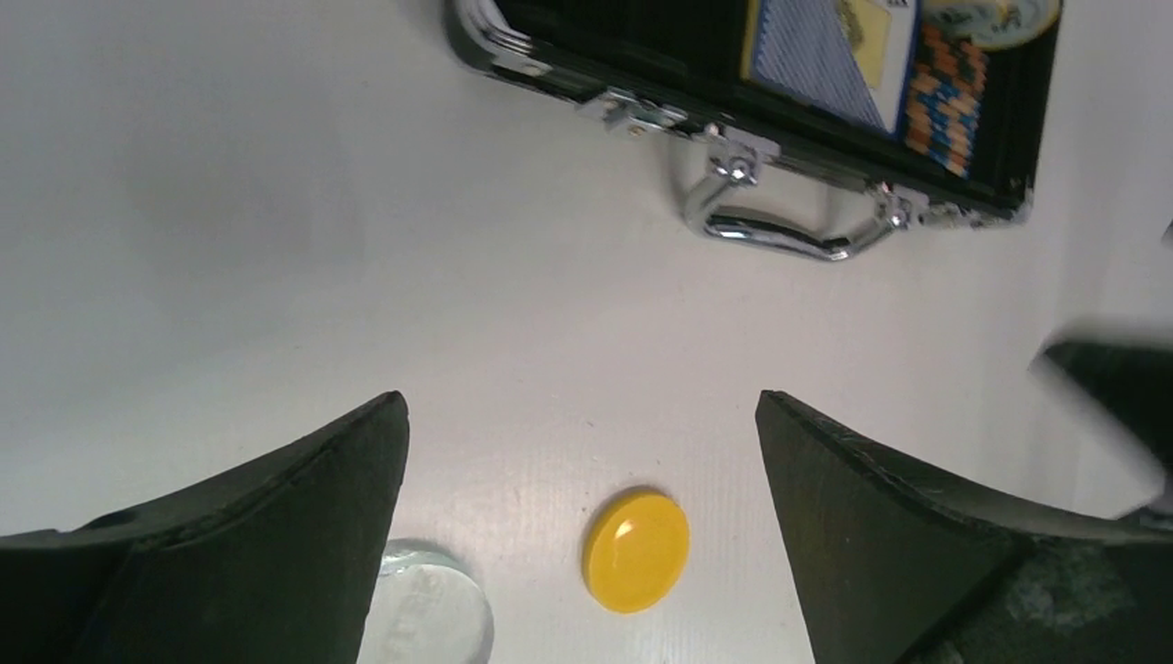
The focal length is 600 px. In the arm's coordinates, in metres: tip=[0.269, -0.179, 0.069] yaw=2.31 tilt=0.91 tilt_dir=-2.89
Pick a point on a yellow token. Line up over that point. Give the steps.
Yellow token: at (636, 540)
Where the gripper would land: (489, 368)
Gap right in the image: about 0.061 m
Gap up in the image: about -0.076 m
Image right, in the arm's axes = (cos(yaw), sin(yaw)) = (cos(2.31), sin(2.31)) = (-0.674, 0.739)
Image up, in the arm's axes = (-sin(yaw), cos(yaw)) = (-0.739, -0.674)
Move = gap right * image right + gap up * image up = 0.061 * (-0.674, 0.739) + (-0.076) * (-0.739, -0.674) = (0.015, 0.096) m
Target = tip + move = (0.269, -0.179) + (0.015, 0.096) = (0.284, -0.083) m
Length of the move = sqrt(0.015^2 + 0.096^2) = 0.097 m
Lined up already (within 0.02 m)? 0.097 >= 0.02, so no
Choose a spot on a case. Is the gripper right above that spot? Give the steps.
Case: at (636, 58)
Where the gripper would land: (489, 368)
Gap right in the image: about 0.030 m
Gap up in the image: about 0.093 m
Image right, in the arm's axes = (cos(yaw), sin(yaw)) = (cos(2.31), sin(2.31)) = (-0.674, 0.739)
Image up, in the arm's axes = (-sin(yaw), cos(yaw)) = (-0.739, -0.674)
Move = gap right * image right + gap up * image up = 0.030 * (-0.674, 0.739) + 0.093 * (-0.739, -0.674) = (-0.089, -0.041) m
Target = tip + move = (0.269, -0.179) + (-0.089, -0.041) = (0.180, -0.220) m
Length of the move = sqrt((-0.089)^2 + (-0.041)^2) = 0.098 m
Lined up (within 0.02 m)? 0.098 >= 0.02, so no
